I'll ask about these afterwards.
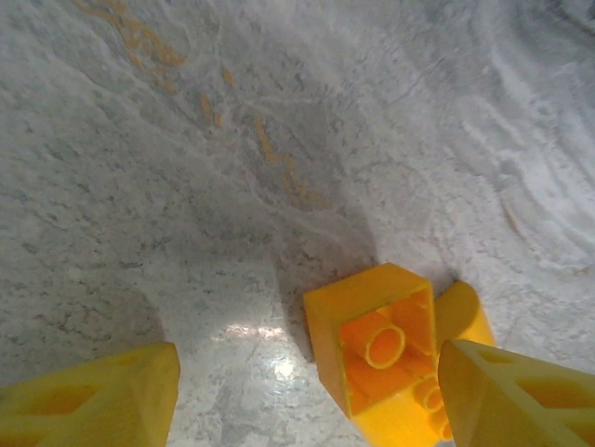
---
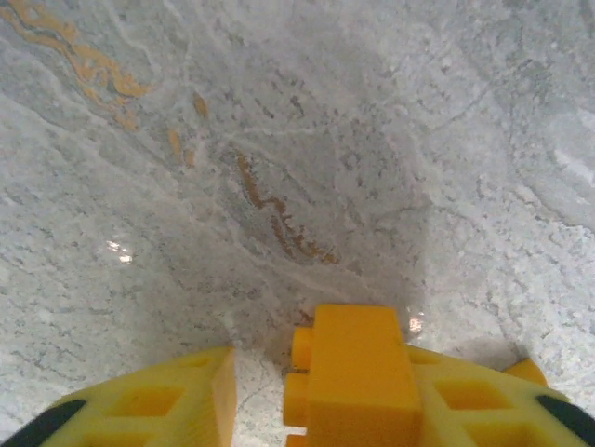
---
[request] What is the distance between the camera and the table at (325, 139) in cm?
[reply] 7.8 cm
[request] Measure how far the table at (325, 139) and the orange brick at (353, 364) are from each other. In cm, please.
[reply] 4.5 cm
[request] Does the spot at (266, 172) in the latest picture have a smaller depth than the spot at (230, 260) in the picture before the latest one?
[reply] Yes
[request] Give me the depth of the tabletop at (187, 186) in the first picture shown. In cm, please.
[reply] 9.2 cm
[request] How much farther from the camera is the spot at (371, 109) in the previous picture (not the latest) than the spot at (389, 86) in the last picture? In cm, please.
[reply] 3.3 cm
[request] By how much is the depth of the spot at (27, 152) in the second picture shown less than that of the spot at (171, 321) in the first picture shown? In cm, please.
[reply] 2.5 cm
